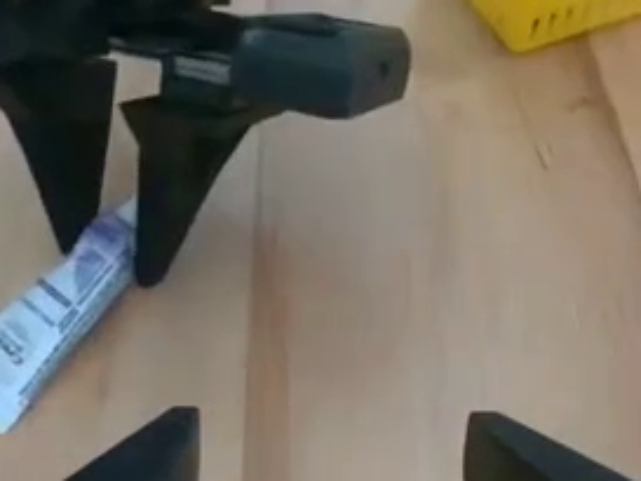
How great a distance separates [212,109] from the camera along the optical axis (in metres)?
0.228

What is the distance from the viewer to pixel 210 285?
0.894 feet

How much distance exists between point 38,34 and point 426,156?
158 mm

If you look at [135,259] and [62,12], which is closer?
[62,12]

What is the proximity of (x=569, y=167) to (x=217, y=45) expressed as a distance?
0.456 ft

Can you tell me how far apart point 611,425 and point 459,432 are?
44 mm

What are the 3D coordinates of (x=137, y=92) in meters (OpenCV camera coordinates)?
(-0.081, -0.065, 0.339)

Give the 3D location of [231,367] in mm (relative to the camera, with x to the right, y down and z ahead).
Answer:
(-30, 42, 250)

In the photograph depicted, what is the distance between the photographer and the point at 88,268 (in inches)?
10.30

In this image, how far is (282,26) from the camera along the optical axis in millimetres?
219

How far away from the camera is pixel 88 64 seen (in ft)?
0.884

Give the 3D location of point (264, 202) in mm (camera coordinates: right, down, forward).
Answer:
(-22, -14, 294)

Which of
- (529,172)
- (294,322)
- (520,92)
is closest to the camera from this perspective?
(294,322)

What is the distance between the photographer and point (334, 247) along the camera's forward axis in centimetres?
27.7

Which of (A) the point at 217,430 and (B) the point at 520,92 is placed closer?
(A) the point at 217,430

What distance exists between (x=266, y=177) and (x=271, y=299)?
2.30 inches

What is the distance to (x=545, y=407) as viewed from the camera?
0.231 m

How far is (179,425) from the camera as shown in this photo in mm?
96

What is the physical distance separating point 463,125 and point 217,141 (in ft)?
0.368

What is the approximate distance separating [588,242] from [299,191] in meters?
0.105

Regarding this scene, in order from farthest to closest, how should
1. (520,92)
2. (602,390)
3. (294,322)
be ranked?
(520,92), (294,322), (602,390)

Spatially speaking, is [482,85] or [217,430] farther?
[482,85]

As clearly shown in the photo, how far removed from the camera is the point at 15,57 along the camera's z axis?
0.193 meters
